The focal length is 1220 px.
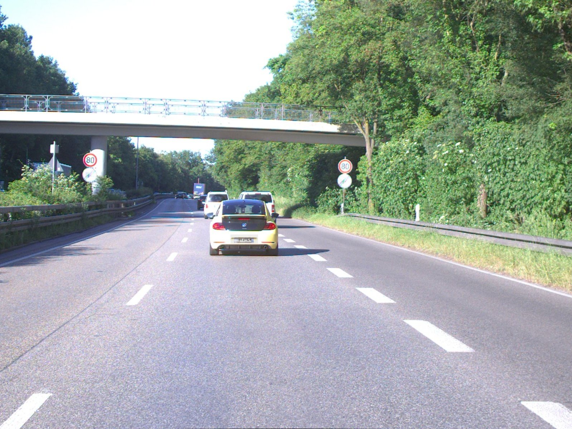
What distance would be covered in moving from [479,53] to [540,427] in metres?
34.4

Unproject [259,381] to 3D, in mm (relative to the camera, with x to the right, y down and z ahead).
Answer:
(-228, 1420, 10470)

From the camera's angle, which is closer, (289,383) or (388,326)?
(289,383)

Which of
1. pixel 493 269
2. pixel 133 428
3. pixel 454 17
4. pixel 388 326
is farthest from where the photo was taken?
pixel 454 17

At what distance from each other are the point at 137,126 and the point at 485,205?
37.2 metres

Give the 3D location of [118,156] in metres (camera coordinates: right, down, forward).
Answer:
(-10.58, -3.65, 77.15)

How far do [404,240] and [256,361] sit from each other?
2947cm

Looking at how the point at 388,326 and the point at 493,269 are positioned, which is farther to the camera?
the point at 493,269

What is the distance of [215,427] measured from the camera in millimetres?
8389

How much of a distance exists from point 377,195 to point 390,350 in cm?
6024

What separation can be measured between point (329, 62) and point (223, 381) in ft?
175

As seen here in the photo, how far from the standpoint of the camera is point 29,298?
18611mm

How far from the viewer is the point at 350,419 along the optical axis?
8.69m

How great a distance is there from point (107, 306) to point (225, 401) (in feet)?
27.2

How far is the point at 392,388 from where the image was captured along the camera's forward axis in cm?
1012

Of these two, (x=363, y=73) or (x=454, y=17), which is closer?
(x=454, y=17)

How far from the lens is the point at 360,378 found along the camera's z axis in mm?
10658

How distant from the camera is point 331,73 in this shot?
6360cm

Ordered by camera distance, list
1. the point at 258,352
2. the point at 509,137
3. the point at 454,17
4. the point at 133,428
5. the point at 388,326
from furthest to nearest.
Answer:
1. the point at 454,17
2. the point at 509,137
3. the point at 388,326
4. the point at 258,352
5. the point at 133,428

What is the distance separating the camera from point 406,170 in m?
55.9

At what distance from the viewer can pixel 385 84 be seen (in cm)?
6337

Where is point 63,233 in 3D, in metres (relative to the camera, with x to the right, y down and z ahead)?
(-7.79, 0.66, 42.80)

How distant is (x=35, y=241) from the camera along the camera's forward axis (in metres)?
36.6
